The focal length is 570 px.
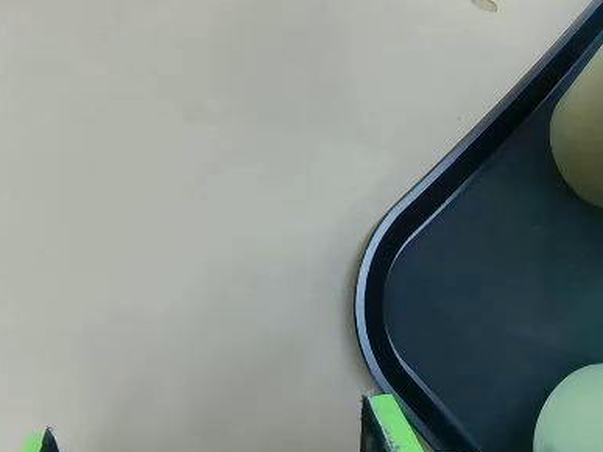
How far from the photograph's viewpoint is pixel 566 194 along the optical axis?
261 mm

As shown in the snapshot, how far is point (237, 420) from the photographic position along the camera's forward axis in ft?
0.780

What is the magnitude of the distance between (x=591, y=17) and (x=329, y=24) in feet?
0.502

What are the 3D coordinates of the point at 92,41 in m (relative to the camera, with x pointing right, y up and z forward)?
(-0.107, 0.097, 0.269)

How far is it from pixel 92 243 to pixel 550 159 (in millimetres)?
226

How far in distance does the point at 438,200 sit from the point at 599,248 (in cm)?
8.8

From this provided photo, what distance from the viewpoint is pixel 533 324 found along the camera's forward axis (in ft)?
0.816

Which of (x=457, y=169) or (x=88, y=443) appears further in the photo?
(x=457, y=169)

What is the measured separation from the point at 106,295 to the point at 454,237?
0.528 ft

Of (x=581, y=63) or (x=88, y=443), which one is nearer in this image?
(x=88, y=443)

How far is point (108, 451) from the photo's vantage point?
0.232m

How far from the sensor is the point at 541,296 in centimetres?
25.1

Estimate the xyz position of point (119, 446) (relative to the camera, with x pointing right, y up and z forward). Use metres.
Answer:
(-0.080, -0.100, 0.232)

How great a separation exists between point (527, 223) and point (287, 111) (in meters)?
0.127

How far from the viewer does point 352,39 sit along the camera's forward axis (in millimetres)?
274

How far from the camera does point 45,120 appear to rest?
0.852 feet

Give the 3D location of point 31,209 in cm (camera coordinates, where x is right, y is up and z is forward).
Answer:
(-12.9, 0.8, 25.1)

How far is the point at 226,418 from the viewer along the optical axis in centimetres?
23.8

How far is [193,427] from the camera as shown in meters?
0.236

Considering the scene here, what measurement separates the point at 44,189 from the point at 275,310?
4.93 inches
